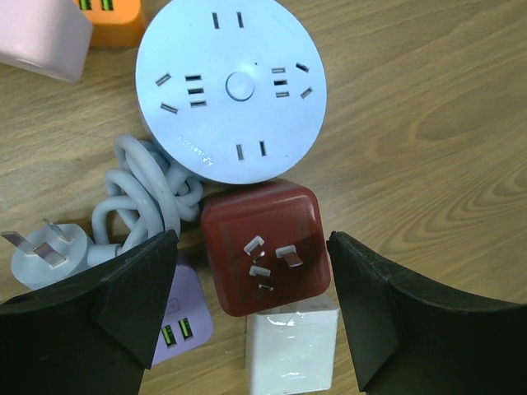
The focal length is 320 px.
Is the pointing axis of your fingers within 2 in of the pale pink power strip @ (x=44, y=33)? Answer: nope
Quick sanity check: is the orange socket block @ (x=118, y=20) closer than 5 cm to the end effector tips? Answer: nope
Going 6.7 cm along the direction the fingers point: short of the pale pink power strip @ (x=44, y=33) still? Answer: nope
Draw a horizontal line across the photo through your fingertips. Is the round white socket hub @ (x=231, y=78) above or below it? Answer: above
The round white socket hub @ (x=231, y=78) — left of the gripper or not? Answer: yep
